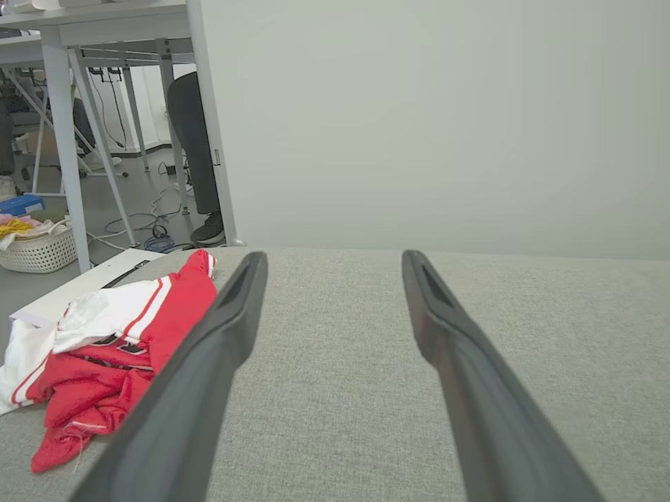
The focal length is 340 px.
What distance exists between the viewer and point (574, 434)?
9.20 inches

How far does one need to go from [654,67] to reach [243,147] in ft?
2.345

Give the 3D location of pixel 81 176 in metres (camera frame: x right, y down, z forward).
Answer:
(-1.776, -0.526, 2.247)

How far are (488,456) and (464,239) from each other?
70.3 cm

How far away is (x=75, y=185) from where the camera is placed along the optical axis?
93.8 centimetres

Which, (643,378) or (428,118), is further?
(428,118)

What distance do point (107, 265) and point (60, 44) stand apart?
0.575m

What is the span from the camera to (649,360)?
287mm

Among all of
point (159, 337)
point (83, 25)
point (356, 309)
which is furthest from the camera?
point (83, 25)

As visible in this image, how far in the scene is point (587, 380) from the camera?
0.271 metres

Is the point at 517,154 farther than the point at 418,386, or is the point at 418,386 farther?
the point at 517,154

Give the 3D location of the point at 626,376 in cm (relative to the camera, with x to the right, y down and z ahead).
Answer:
(23.2, 10.0, 27.4)

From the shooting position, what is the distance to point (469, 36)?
538 millimetres

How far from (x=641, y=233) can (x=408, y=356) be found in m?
0.648

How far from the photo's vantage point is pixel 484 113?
591 mm

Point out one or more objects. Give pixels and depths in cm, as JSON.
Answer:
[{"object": "garment", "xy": [112, 341], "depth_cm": 26.9}]

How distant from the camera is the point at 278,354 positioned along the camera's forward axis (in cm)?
30.5

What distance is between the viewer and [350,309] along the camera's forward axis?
0.356 m
